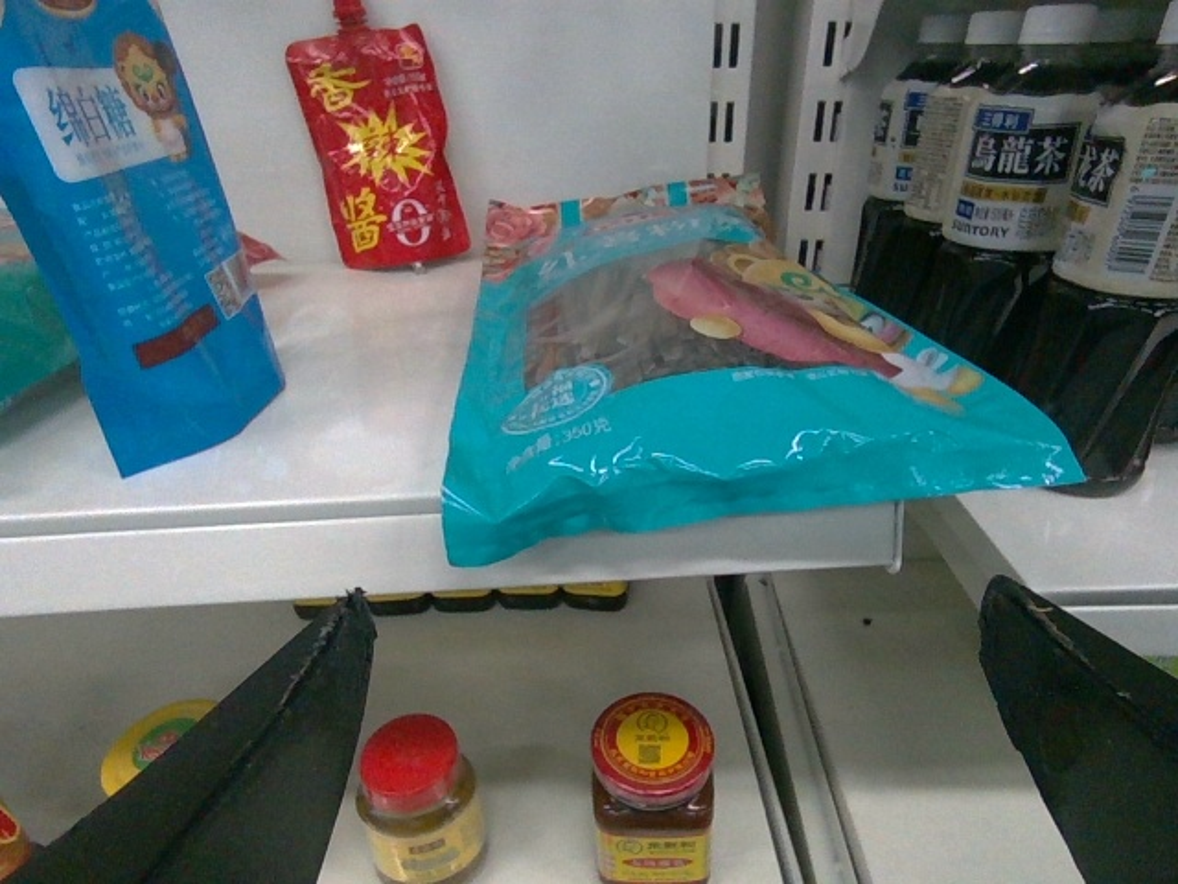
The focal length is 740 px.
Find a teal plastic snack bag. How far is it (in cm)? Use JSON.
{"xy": [737, 369], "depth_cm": 25.8}
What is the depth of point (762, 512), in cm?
24.7
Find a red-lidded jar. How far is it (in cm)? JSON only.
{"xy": [420, 802], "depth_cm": 39.7}
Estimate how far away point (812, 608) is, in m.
0.67
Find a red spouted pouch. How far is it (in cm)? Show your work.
Location: (378, 150)
Endpoints: (318, 151), (445, 114)
Apparent size = sqrt((445 - 318)^2 + (151 - 114)^2) = 132 px
Actual size: about 9.1 cm
Distance from the camera = focal length * actual size / apparent size = 740 * 9.1 / 132 = 51.0 cm
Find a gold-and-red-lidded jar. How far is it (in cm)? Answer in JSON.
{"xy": [648, 790], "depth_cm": 39.2}
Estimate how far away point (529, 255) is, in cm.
47.7
